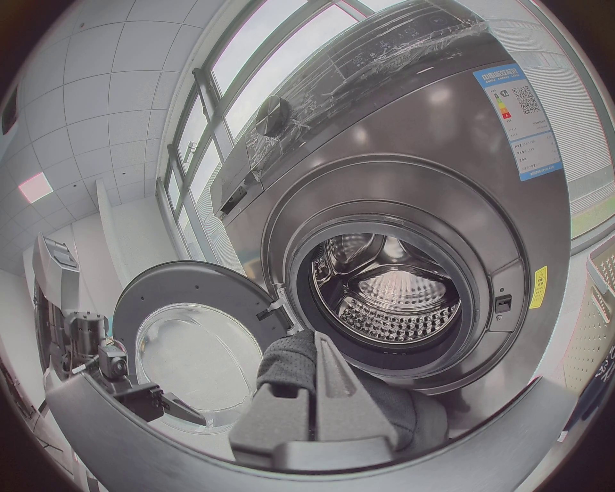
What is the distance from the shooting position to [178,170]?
2219mm

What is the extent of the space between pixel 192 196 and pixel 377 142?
2.971 metres

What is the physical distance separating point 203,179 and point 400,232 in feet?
8.038

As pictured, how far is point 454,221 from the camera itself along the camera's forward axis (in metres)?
0.136

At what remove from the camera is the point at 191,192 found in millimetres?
2309

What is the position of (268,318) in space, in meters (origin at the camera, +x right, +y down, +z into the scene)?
(-0.084, 0.155, 0.332)

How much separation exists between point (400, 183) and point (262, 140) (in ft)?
0.665

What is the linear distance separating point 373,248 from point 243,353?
0.442m

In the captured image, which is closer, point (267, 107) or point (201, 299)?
point (267, 107)

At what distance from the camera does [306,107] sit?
0.540 feet

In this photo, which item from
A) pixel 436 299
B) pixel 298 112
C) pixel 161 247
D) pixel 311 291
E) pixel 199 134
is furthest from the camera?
pixel 161 247

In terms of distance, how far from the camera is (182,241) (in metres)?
3.139

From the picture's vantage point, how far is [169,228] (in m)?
2.988

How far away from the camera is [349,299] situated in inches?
23.35

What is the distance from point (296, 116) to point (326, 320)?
0.403m

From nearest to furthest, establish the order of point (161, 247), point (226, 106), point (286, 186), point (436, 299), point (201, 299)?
point (286, 186)
point (201, 299)
point (436, 299)
point (226, 106)
point (161, 247)

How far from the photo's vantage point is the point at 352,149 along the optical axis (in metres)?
0.165

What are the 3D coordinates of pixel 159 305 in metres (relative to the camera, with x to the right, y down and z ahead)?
(-0.303, 0.121, 0.255)

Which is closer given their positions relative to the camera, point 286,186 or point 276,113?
point 276,113

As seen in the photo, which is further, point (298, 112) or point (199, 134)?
point (199, 134)

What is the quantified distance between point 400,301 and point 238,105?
1.869m

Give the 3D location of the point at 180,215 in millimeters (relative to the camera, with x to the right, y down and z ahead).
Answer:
(-2633, -618, 2879)

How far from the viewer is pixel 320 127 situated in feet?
0.557
